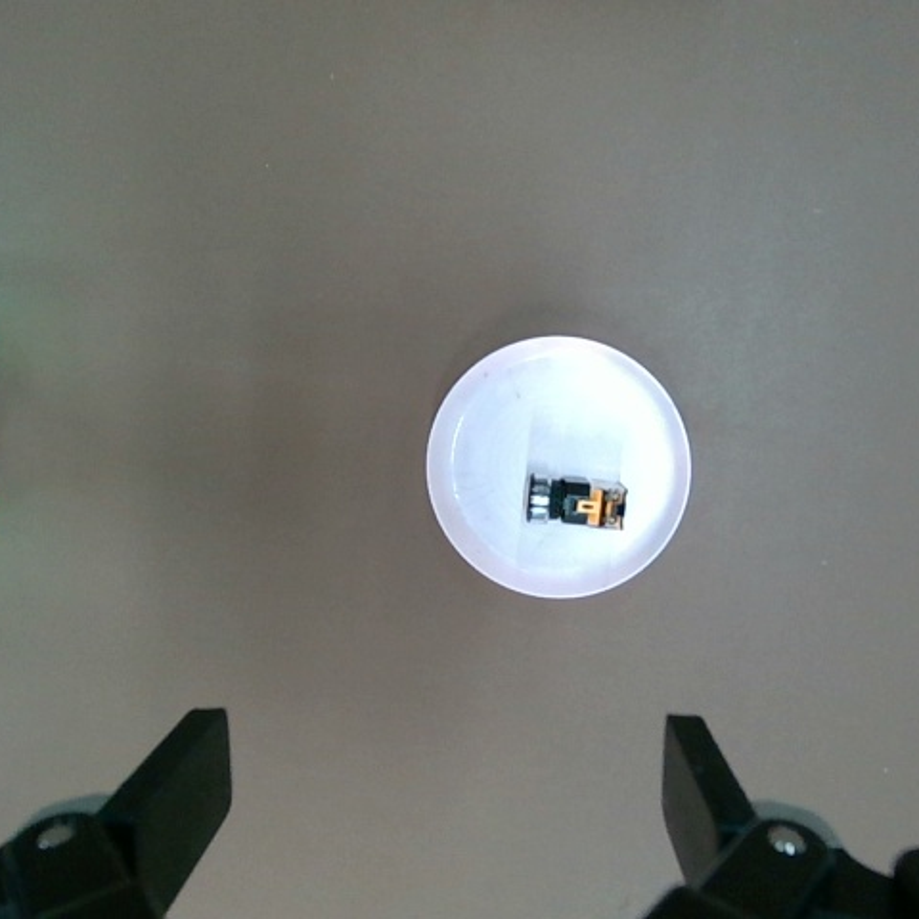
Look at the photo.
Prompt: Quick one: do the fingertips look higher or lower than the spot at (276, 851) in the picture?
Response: Higher.

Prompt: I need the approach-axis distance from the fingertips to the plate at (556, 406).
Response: 0.373 m.

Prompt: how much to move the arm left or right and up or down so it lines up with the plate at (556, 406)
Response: Right 0.052 m, up 0.057 m.

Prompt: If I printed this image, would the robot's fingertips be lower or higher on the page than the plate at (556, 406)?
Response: Lower.

